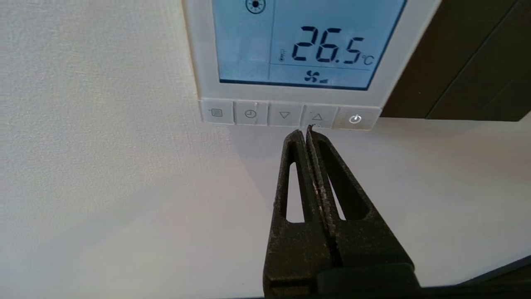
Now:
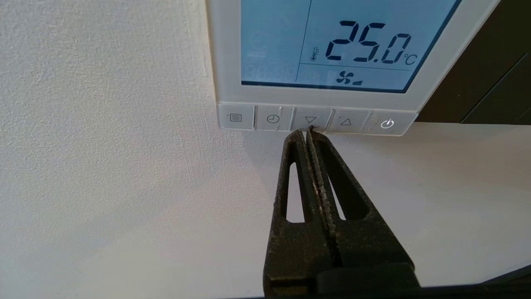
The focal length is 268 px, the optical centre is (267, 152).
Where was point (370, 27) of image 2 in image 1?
[328, 32]
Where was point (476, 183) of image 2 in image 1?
[453, 177]
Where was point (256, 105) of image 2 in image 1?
[234, 101]
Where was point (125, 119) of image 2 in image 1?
[119, 114]
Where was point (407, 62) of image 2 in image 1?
[366, 62]
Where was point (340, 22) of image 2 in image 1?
[301, 27]
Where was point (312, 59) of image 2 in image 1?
[281, 59]
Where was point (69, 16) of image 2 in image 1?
[68, 22]
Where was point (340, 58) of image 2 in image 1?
[305, 59]
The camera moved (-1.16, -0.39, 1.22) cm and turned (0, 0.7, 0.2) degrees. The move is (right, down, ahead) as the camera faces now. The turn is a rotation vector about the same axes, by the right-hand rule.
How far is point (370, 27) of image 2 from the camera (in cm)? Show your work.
Match in image 1: (328, 32)
Lens distortion: small
With the camera's turn undone = (328, 32) rotated by (0, -0.7, -0.2) degrees = (324, 32)
Disparity in x = 324 - 370 = -46 px
Pixels from centre = 324 - 267 = 57 px
Depth = (focal length · move right - pixels from centre · move ahead) / disparity = (268 · (-1.16) - 57 · 1.22) / (-46) = (-310.88 - 69.54) / (-46) = -380.42 / (-46) = 8.3 cm
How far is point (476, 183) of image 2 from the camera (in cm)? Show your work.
Match in image 1: (453, 177)
Lens distortion: small
With the camera's turn undone = (453, 177) rotated by (0, -0.7, -0.2) degrees = (448, 176)
Disparity in x = 448 - 476 = -28 px
Pixels from centre = 448 - 267 = 181 px
Depth = (focal length · move right - pixels from centre · move ahead) / disparity = (268 · (-1.16) - 181 · 1.22) / (-28) = (-310.88 - 220.82) / (-28) = -531.7 / (-28) = 19.0 cm
